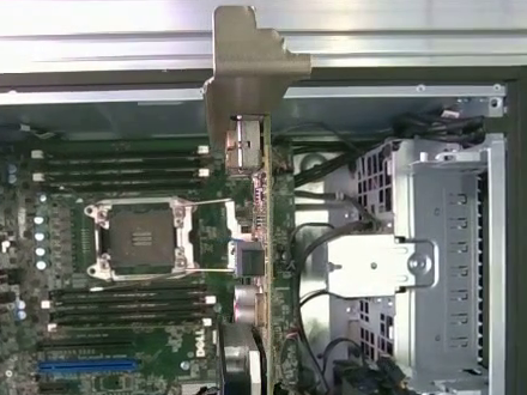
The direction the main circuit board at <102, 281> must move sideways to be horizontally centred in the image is right.
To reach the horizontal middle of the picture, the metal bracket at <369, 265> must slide left.
